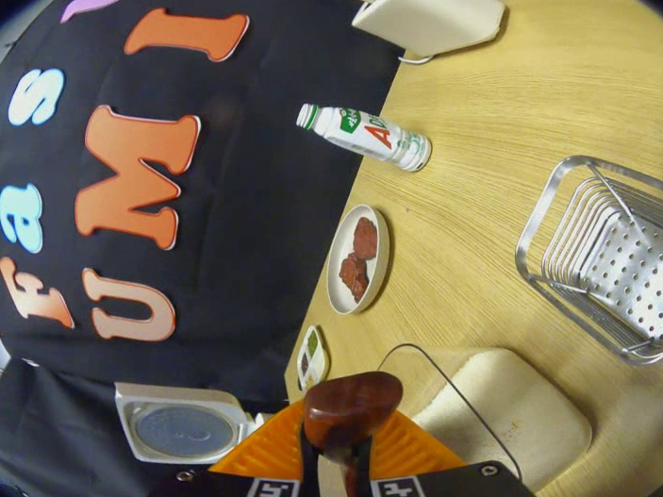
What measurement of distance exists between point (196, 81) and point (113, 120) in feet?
0.744

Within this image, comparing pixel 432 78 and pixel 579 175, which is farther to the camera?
pixel 432 78

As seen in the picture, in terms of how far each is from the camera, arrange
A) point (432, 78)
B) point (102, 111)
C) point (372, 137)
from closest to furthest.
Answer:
point (372, 137)
point (432, 78)
point (102, 111)

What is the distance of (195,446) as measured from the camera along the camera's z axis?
492mm

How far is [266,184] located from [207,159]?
161mm

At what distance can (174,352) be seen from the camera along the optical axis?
924 mm

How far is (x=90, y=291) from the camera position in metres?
0.714

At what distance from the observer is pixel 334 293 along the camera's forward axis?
0.606m

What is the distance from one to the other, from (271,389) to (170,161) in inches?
42.80

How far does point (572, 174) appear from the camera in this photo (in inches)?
7.54

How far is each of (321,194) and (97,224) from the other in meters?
0.618

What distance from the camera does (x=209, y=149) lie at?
0.636 metres

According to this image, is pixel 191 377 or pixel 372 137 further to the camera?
pixel 191 377

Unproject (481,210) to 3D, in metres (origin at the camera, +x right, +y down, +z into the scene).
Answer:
(0.166, -0.049, 0.306)

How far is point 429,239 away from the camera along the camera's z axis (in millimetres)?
391

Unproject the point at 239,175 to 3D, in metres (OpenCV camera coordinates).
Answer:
(-0.222, -0.200, 0.690)

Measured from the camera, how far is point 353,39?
0.565 metres

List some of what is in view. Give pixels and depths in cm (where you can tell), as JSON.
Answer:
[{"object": "wooden table", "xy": [574, 88]}, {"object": "metal rack", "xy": [622, 258]}, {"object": "wooden spoon", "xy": [351, 408], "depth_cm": 8.4}]
